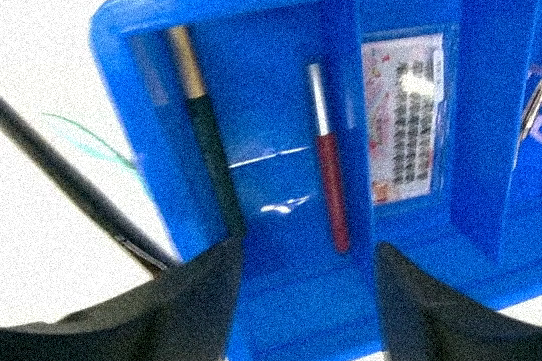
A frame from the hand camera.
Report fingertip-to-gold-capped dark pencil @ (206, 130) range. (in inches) approx. 3.6 inches
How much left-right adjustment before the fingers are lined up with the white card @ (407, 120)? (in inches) right: 2.3 inches
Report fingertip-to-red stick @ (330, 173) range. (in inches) approx. 3.7 inches
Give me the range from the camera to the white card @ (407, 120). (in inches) approx. 9.6 inches
